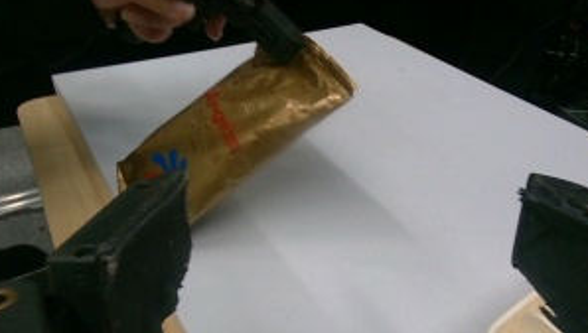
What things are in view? In view are a shiny gold packet, a white tabletop with wood beneath it, a person's hand, a black tool holding the packet, and two dark gripper jaws.
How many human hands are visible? One human hand is visible.
Pixel (148, 81) from the pouch seen at (237, 134), distance (mm)? Reply in plain English. My estimate is 286 millimeters.
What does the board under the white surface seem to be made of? It seems to be made of light-coloured wood.
Not the pixel distance, the real one: how far is pixel (480, 166) from pixel (202, 247) (mm)? Reply in plain English. 283 millimeters or so.
